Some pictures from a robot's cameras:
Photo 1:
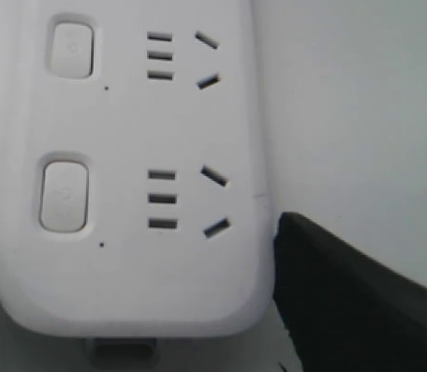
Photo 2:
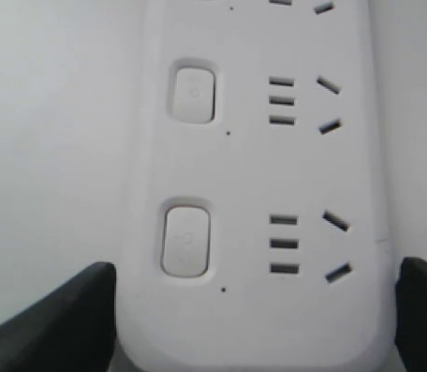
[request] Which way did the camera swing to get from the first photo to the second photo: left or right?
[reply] Left
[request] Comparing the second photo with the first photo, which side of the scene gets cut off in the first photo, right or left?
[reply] Left
